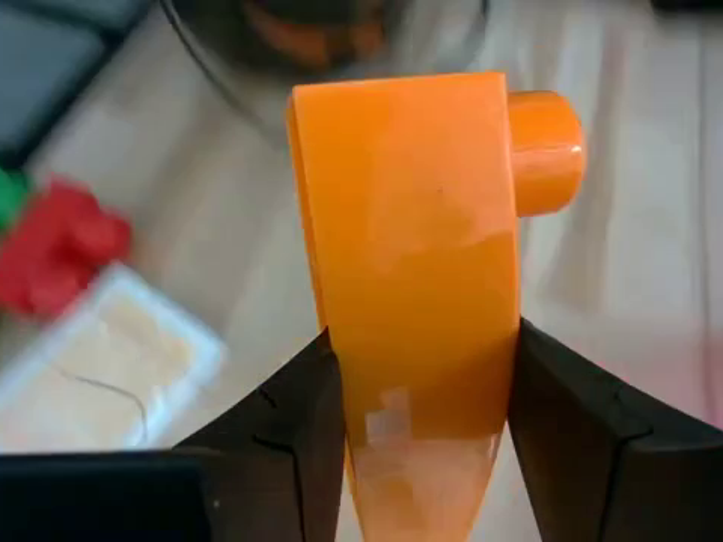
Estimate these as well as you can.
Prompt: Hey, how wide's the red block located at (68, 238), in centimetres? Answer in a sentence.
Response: The width of the red block located at (68, 238) is 4.0 centimetres.

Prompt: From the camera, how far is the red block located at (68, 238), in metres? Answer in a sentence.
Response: The camera is separated from the red block located at (68, 238) by 0.219 metres.

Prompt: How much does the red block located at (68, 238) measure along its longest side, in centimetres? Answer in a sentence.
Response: A ruler laid along the red block located at (68, 238) would read about 5.8 centimetres.

